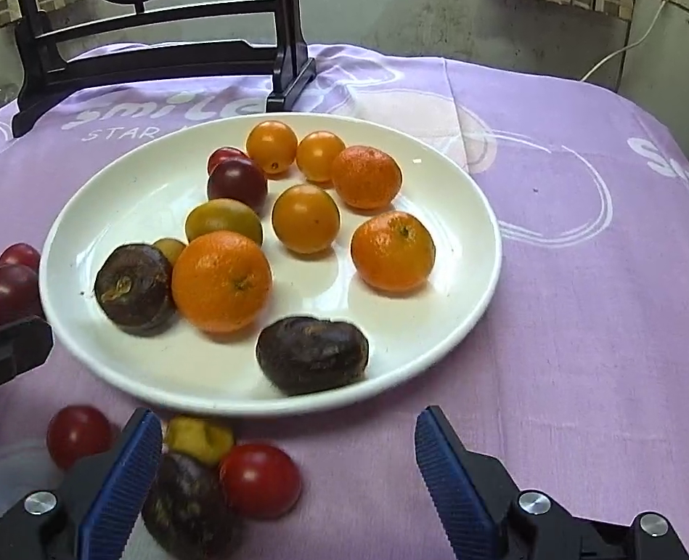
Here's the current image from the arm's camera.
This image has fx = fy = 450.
* **depth of the dark wrinkled fruit located at (312, 354):** 6 inches
* **spatial distance the black stand located at (149, 22) to the white plate located at (454, 254):** 16 inches
* **the white plate located at (454, 254)/the black stand located at (149, 22) closer to camera:** the white plate
